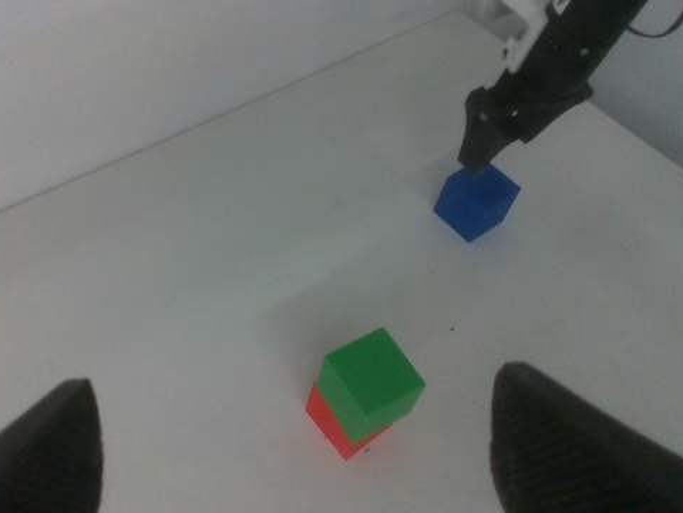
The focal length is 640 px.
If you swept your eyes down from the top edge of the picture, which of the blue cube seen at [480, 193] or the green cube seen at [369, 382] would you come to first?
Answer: The blue cube
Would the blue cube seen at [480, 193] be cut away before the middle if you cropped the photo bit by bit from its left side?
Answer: No
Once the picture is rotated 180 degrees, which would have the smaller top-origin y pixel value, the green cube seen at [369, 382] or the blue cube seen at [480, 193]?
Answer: The green cube
